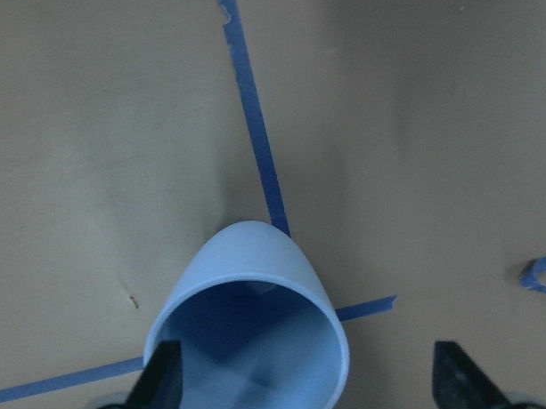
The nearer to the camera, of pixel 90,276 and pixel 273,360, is pixel 273,360.
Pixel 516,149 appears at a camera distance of 9.9 inches.
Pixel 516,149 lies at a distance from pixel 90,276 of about 10.8 inches.
